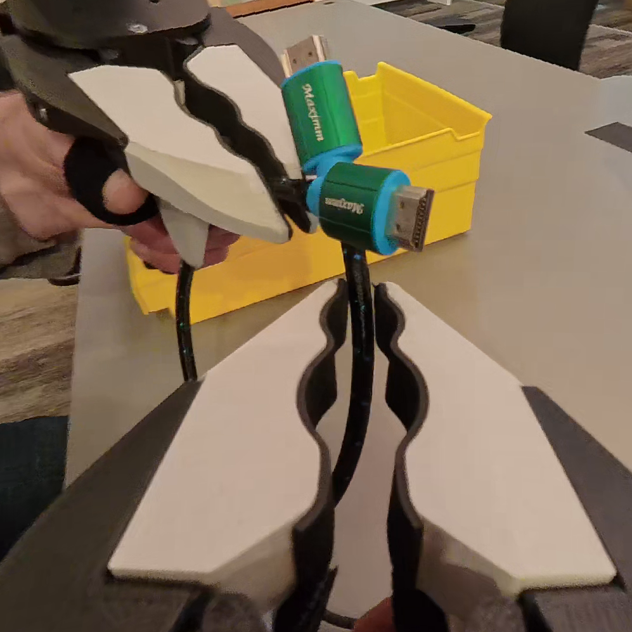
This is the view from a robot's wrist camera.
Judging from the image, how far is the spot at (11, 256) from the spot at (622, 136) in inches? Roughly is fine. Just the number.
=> 24
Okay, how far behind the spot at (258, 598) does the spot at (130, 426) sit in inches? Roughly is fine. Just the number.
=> 11
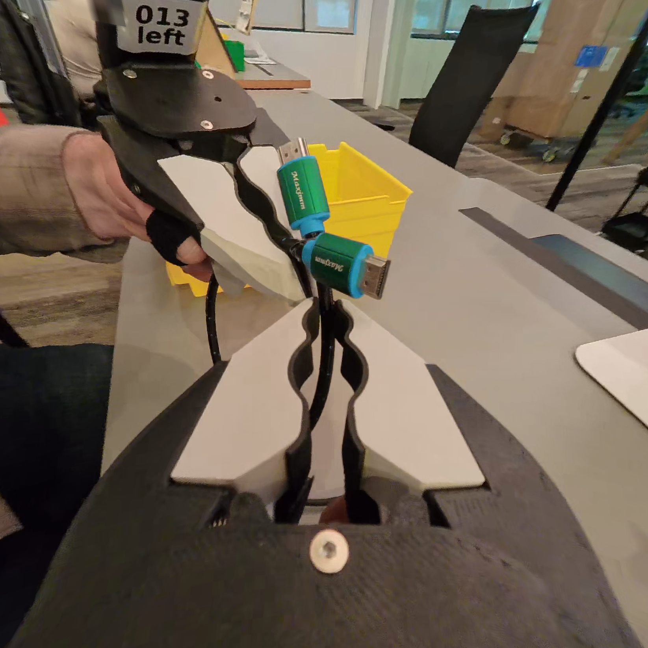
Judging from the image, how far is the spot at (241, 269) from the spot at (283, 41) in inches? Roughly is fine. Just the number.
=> 210
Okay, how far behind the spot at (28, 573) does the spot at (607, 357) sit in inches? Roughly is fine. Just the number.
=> 5
